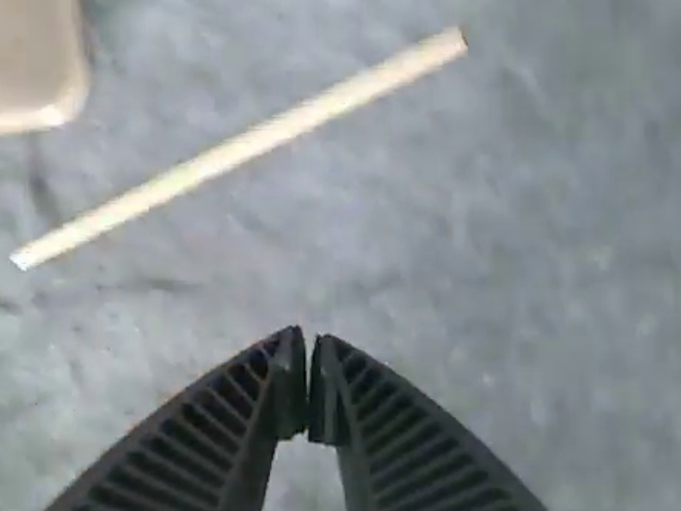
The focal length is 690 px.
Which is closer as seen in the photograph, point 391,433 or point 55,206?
point 391,433

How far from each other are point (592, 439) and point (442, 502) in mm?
205

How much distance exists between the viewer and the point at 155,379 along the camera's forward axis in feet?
0.928

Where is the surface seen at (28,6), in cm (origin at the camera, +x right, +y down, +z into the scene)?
(-10.8, -8.6, 24.2)

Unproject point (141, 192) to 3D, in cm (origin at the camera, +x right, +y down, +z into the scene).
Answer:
(-7.9, -2.5, 27.6)

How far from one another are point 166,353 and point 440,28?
16.8 cm

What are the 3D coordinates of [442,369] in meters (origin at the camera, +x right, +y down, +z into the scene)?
(0.040, 0.045, 0.272)

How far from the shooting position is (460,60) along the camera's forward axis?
262 millimetres

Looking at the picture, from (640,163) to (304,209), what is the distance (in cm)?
13.0

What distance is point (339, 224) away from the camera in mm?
272

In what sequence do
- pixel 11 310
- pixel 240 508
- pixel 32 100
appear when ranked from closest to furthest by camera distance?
pixel 240 508 → pixel 32 100 → pixel 11 310

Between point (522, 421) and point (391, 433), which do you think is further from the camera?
point (522, 421)

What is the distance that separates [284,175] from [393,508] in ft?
0.647

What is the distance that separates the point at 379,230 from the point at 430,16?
85 millimetres

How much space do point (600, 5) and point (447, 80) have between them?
6.3 cm

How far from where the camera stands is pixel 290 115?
26.9 cm

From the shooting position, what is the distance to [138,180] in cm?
27.6

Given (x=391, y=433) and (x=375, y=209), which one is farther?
(x=375, y=209)

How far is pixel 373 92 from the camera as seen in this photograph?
0.266 metres

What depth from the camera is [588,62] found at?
0.846 ft

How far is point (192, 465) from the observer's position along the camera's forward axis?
0.096 m

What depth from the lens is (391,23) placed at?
10.38 inches

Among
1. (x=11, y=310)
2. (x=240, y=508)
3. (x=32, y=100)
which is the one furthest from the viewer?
(x=11, y=310)
